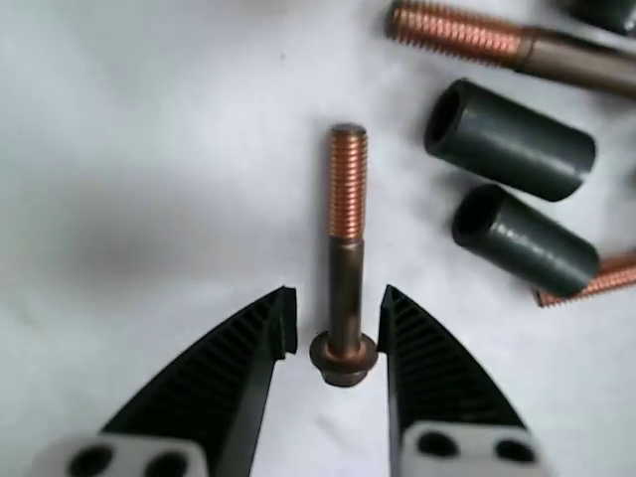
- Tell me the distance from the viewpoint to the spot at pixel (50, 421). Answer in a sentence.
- The spot at pixel (50, 421) appears at a camera distance of 16.0 cm.
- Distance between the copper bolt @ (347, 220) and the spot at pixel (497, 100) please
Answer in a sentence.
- The distance of the copper bolt @ (347, 220) from the spot at pixel (497, 100) is about 4.4 cm.
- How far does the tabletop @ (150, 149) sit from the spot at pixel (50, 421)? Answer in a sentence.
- distance from the spot at pixel (50, 421) to the tabletop @ (150, 149) is roughly 11.2 cm
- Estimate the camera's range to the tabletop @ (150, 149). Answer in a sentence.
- Along the camera's viewing axis, the tabletop @ (150, 149) is 11.4 cm out.
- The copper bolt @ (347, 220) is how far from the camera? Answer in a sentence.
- From where the picture was taken, the copper bolt @ (347, 220) is about 11.6 cm away.
